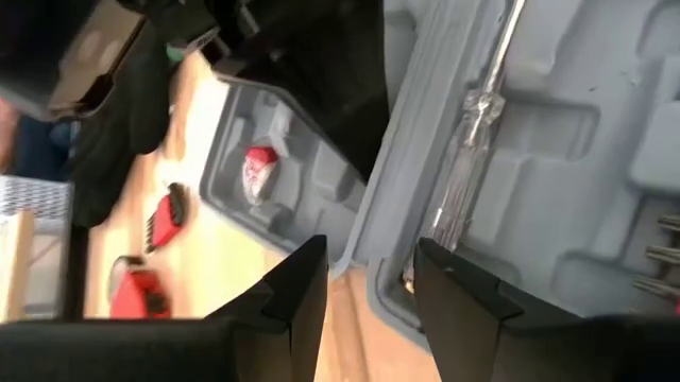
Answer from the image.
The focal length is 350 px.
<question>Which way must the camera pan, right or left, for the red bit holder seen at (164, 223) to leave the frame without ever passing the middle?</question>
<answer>right</answer>
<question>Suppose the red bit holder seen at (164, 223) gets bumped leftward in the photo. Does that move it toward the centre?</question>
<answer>no</answer>
